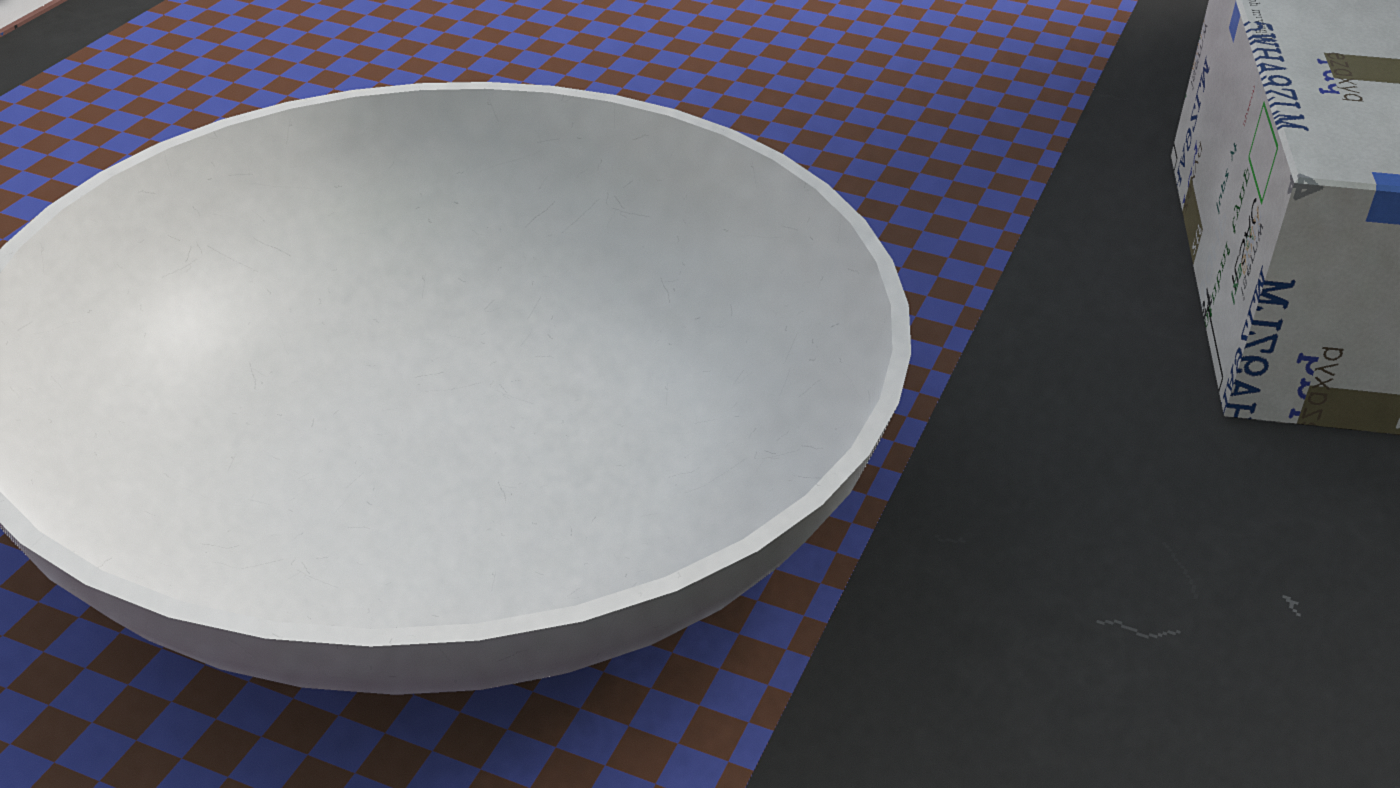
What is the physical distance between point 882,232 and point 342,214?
4.76 inches

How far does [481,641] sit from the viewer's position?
20.0cm

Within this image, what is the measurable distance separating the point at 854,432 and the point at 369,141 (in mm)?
127

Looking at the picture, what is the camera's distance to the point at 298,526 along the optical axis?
0.27 m

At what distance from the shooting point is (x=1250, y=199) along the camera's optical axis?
303 mm

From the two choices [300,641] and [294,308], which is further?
[294,308]

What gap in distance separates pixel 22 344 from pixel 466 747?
103 millimetres

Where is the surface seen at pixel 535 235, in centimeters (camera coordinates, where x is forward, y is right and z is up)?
(32.1, -3.4, 3.3)

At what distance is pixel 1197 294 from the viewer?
34.1cm

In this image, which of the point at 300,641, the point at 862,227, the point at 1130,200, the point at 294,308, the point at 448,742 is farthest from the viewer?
the point at 1130,200

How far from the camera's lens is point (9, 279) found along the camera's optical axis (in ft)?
0.86

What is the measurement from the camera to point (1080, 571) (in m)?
0.27

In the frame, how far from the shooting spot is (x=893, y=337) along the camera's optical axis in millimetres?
254

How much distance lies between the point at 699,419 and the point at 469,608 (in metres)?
0.06

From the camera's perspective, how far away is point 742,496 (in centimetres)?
26.9

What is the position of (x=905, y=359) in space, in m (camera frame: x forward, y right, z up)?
(0.249, 0.033, 0.005)

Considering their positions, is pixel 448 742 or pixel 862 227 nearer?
pixel 448 742

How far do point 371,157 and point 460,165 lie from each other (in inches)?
0.71

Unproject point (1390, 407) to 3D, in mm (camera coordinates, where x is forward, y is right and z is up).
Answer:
(300, 132, -3)

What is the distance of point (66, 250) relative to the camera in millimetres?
278

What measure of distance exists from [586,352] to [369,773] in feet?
0.34

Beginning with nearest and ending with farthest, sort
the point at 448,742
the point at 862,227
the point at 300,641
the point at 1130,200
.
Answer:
1. the point at 300,641
2. the point at 448,742
3. the point at 862,227
4. the point at 1130,200

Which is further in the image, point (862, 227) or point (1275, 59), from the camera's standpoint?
point (1275, 59)
